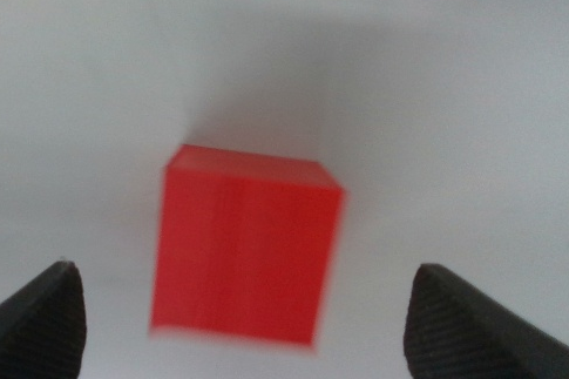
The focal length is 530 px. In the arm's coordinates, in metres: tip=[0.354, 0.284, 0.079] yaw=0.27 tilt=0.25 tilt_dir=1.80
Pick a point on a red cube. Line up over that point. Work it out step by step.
Red cube: at (252, 203)
Where the gripper would land: (234, 280)
Gap right in the image ≈ 0.005 m
Gap up in the image ≈ 0.021 m
Image right, in the arm's axes = (cos(yaw), sin(yaw)) = (cos(0.27), sin(0.27)) = (0.964, 0.267)
Image up, in the arm's axes = (-sin(yaw), cos(yaw)) = (-0.267, 0.964)
Move = gap right * image right + gap up * image up = 0.005 * (0.964, 0.267) + 0.021 * (-0.267, 0.964) = (-0.001, 0.022) m
Goal = tip + move = (0.354, 0.284) + (-0.001, 0.022) = (0.353, 0.306) m
Distance to move = sqrt((-0.001)^2 + 0.022^2) = 0.022 m
Lined up to begin with (within 0.02 m)? 0.022 >= 0.02, so no
